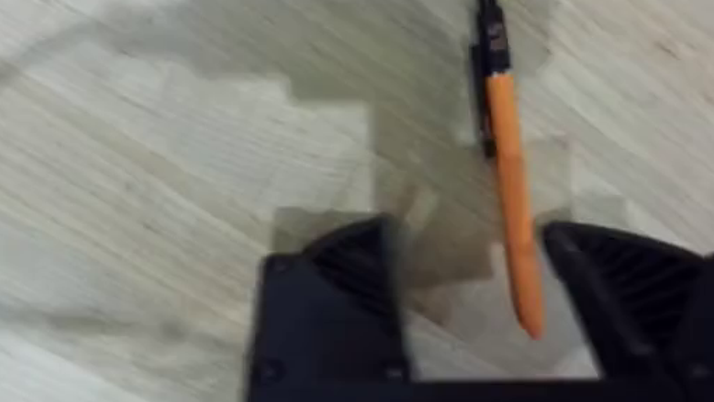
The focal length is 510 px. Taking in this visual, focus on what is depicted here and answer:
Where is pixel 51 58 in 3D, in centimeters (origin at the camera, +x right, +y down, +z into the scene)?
(-10.7, -5.0, 17.9)

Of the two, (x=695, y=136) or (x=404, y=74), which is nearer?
(x=404, y=74)

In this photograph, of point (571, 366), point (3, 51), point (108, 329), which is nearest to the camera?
point (3, 51)

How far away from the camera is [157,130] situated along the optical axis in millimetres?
189

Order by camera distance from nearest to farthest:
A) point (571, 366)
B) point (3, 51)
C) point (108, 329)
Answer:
point (3, 51)
point (108, 329)
point (571, 366)

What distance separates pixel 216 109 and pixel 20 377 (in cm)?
13.2

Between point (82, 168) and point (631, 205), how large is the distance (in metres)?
0.22

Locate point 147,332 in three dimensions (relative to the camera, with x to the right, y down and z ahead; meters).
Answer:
(-0.084, 0.053, 0.203)

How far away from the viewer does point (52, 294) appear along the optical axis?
195 mm

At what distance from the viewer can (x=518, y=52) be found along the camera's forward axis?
20.2 cm

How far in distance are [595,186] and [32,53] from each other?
222mm

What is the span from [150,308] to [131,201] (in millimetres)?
44

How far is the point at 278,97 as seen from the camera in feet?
0.63

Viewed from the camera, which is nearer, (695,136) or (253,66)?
(253,66)

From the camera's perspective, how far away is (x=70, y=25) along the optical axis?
0.18m

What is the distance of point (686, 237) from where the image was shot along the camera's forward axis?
0.23 metres

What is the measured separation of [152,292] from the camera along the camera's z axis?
20.0 centimetres

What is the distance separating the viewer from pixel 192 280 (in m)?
0.20

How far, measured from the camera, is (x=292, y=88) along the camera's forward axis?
193 millimetres

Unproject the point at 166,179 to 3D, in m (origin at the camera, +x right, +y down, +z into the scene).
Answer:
(-0.072, -0.008, 0.193)

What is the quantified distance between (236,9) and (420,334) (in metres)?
0.15

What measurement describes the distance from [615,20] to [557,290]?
0.374ft
